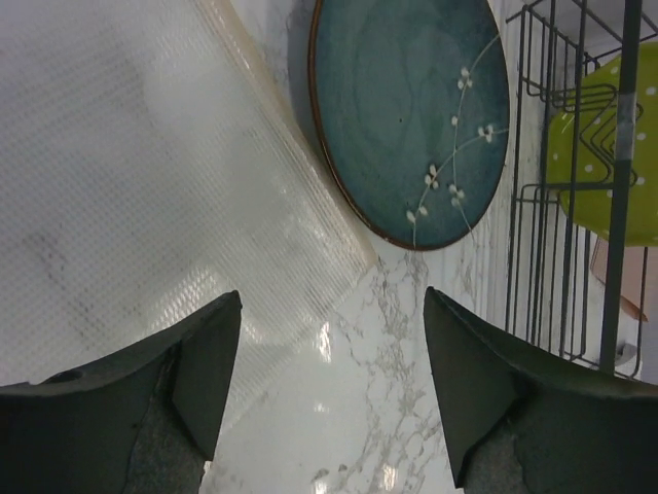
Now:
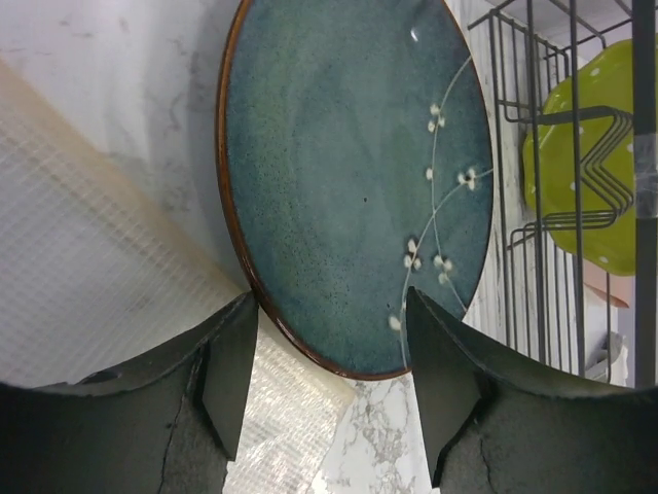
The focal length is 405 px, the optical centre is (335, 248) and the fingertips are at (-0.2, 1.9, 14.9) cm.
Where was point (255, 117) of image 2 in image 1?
[333, 31]
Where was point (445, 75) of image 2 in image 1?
[476, 47]
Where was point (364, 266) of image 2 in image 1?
[393, 168]
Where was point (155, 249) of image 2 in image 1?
[269, 107]
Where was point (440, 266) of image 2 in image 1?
[454, 192]
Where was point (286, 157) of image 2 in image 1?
[349, 69]
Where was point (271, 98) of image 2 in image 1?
[345, 24]
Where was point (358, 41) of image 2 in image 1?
[412, 5]
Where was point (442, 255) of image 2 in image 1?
[457, 186]
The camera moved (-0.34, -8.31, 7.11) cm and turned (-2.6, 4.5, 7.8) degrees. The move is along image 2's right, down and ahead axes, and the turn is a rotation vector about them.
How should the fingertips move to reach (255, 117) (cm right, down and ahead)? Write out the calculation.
Same point in image 1: (333, 31)
Lens distortion: small
With the camera's turn undone = (333, 31) rotated by (2.6, -4.5, -7.8) degrees = (269, 10)
Disparity in y = 10 - 117 = -107 px
Pixels from centre = 10 - 248 = -238 px
Depth = (focal length * move down - pixels from centre * move ahead) / disparity = (405 * (-8.31) - (-238) * 7.11) / (-107) = (-3365.55 - (-1692.18)) / (-107) = -1673.37 / (-107) = 15.6 cm
Right of the camera = (x - centre x) * depth / focal length = (255 - 335) * 15.6 / 405 = -3.1 cm
Down from the camera = (y - centre y) * depth / focal length = (117 - 248) * 15.6 / 405 = -5.0 cm
Offset = (right, down, depth) - fingertips = (-3.1, -5.0, 15.6) - (-0.2, 1.9, 14.9) = (-2.9, -6.9, 0.7) cm
Between the fingers? no
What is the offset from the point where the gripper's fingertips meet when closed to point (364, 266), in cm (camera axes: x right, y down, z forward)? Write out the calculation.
Same point in image 1: (393, 168)
Lens distortion: small
With the camera's turn undone = (393, 168) rotated by (2.6, -4.5, -7.8) degrees = (349, 144)
Disparity in y = 144 - 266 = -122 px
Pixels from centre = 144 - 248 = -104 px
Depth = (focal length * move down - pixels from centre * move ahead) / disparity = (405 * (-8.31) - (-104) * 7.11) / (-122) = (-3365.55 - (-739.44)) / (-122) = -2626.11 / (-122) = 21.5 cm
Right of the camera = (x - centre x) * depth / focal length = (364 - 335) * 21.5 / 405 = 1.5 cm
Down from the camera = (y - centre y) * depth / focal length = (266 - 248) * 21.5 / 405 = 1.0 cm
Offset = (right, down, depth) - fingertips = (1.5, 1.0, 21.5) - (-0.2, 1.9, 14.9) = (1.7, -0.9, 6.6) cm
Between the fingers? no
